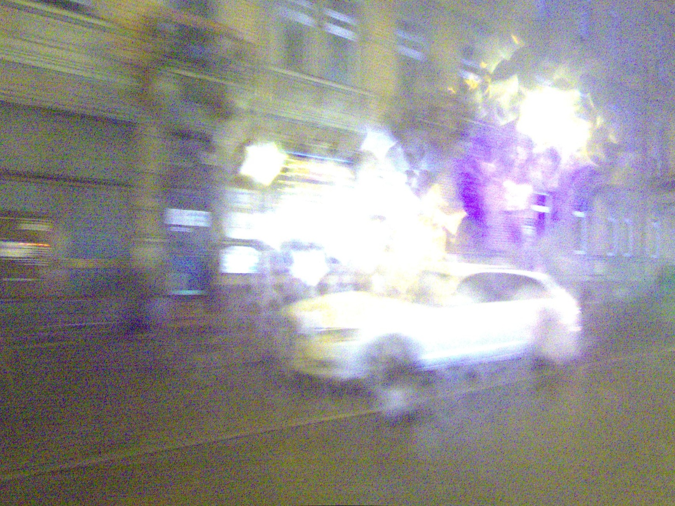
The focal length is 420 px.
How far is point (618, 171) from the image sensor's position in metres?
14.2

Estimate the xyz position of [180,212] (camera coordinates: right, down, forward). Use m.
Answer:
(-3.18, -0.78, 8.48)

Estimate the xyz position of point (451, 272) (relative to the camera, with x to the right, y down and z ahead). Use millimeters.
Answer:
(1587, 258, 5763)

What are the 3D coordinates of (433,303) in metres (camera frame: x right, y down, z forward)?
(1.23, 0.62, 5.32)

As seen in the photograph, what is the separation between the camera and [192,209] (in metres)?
8.58

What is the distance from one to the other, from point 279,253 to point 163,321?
9.30ft

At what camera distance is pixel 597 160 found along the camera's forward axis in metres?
13.8

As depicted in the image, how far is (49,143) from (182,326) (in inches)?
150

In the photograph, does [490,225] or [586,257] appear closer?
[490,225]

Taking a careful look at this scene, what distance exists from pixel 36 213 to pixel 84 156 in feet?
4.05

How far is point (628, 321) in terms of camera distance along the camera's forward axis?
1067cm

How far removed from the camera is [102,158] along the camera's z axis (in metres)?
7.70

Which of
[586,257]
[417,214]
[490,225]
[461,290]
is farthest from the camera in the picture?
[586,257]

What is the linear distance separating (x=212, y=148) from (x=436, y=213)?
613cm

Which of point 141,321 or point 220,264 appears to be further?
point 220,264

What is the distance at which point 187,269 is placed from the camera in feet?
28.1

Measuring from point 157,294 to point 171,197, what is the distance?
6.30 ft

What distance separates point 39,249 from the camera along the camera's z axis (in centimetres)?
724

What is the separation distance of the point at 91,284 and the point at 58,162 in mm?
2127

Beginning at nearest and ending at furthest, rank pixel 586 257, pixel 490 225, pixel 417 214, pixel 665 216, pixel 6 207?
1. pixel 6 207
2. pixel 417 214
3. pixel 490 225
4. pixel 586 257
5. pixel 665 216

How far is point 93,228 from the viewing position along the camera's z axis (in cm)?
766

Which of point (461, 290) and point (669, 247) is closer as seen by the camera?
point (461, 290)

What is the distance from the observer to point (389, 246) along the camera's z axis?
10602 millimetres
